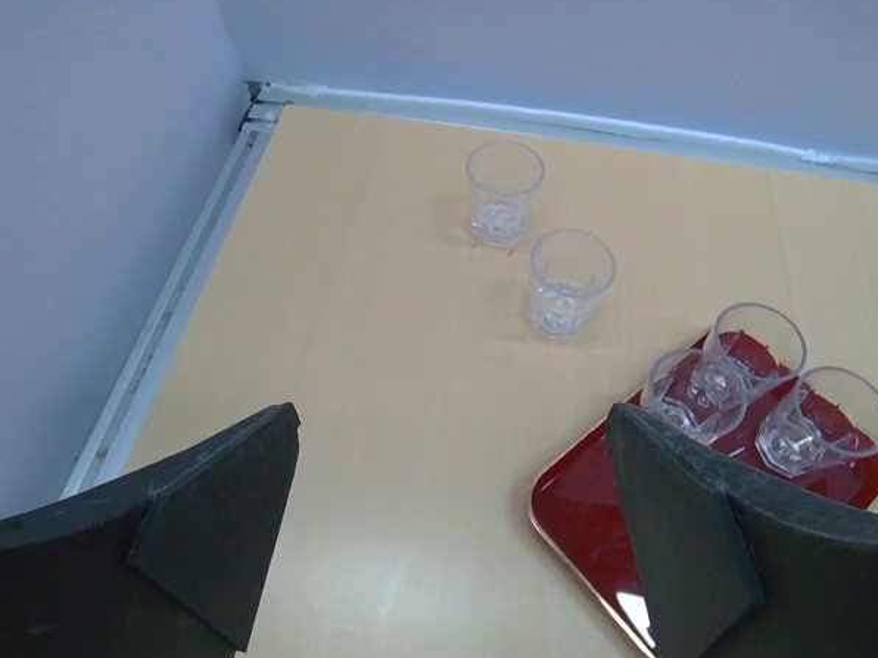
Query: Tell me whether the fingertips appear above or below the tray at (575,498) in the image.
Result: above
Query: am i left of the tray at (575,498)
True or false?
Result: true
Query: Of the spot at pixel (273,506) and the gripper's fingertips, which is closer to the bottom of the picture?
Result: the spot at pixel (273,506)
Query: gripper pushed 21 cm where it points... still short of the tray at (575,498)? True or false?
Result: false
